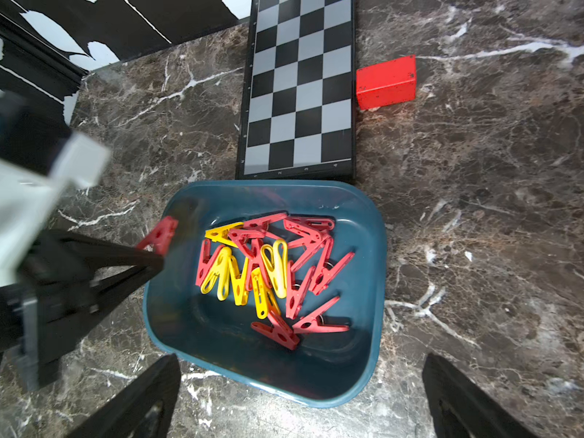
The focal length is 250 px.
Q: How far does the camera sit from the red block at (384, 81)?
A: 9.9 in
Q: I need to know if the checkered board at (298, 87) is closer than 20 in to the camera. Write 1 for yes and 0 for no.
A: 1
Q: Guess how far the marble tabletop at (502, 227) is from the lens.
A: 8.2 in
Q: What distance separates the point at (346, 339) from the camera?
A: 9.3 in
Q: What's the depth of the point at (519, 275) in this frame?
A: 7.8 in
